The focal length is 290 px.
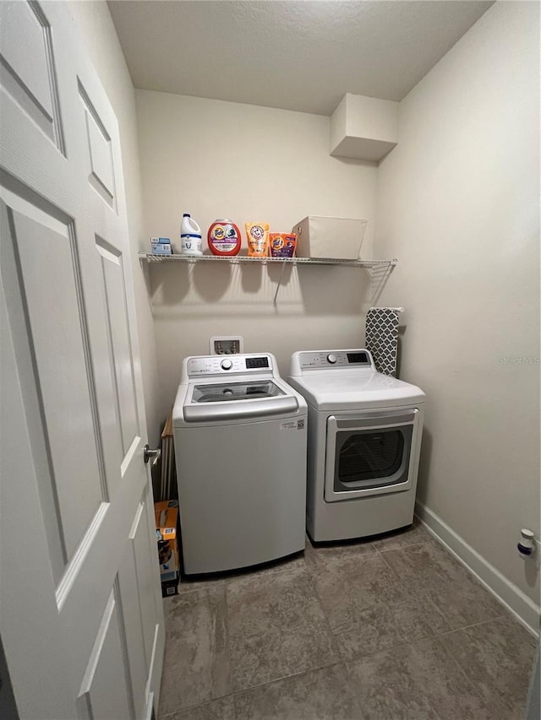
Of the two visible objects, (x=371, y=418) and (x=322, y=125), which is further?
(x=322, y=125)

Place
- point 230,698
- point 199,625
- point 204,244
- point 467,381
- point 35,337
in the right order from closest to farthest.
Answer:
point 35,337
point 230,698
point 199,625
point 467,381
point 204,244

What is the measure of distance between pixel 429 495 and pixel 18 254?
7.36 feet

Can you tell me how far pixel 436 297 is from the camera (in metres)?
1.74

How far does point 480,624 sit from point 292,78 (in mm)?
3012

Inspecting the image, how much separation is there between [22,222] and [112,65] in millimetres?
1520

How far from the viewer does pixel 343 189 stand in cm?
220

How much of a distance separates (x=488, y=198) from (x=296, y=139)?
1344 millimetres

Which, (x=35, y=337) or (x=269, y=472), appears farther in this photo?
(x=269, y=472)

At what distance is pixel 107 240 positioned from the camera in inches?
29.2

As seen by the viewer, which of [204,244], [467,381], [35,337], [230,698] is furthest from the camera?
[204,244]

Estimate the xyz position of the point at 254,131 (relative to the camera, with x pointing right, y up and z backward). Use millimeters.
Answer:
(-107, 1574, -1989)

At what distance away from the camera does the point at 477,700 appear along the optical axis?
3.44 feet

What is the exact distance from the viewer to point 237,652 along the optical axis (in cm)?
120

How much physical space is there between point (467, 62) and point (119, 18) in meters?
1.71

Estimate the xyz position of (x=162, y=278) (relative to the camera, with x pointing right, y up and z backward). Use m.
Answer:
(-0.74, 0.55, -1.98)

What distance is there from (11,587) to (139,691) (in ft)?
2.84

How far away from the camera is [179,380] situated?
213 centimetres

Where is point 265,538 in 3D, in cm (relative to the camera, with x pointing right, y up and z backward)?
(-3, -94, -153)

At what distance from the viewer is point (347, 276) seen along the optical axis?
90.7 inches

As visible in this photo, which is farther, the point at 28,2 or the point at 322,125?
the point at 322,125

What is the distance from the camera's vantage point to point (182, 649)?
1.21 metres

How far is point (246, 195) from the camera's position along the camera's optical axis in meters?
2.04
